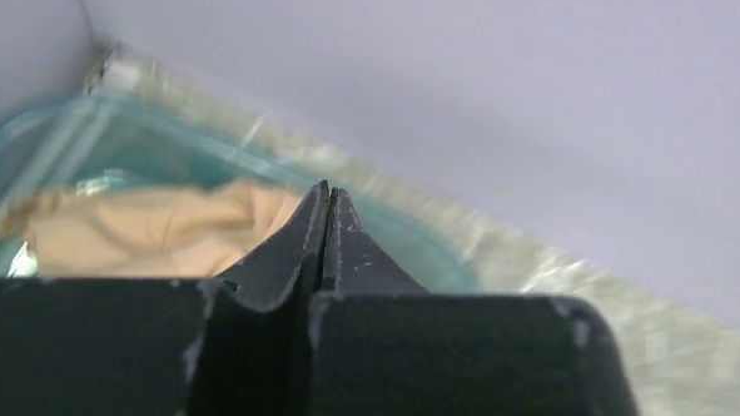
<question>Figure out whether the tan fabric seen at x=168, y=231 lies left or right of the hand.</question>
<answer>left</answer>
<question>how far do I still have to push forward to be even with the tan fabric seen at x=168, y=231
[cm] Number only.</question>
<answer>8.6</answer>
